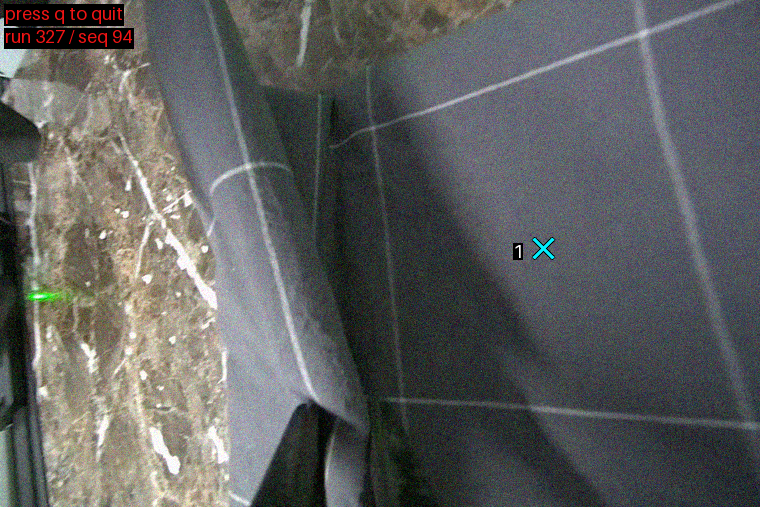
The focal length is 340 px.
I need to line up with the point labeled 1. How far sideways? The off-center distance of the point labeled 1 from the gripper centerline is 5.8 cm to the right.
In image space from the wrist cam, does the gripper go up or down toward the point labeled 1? From the wrist cam's viewpoint, getting the tool on the point labeled 1 means going up.
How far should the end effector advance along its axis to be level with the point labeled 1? The point labeled 1 lies ahead of the gripper tips, along the gripper axis, by 2.2 cm.
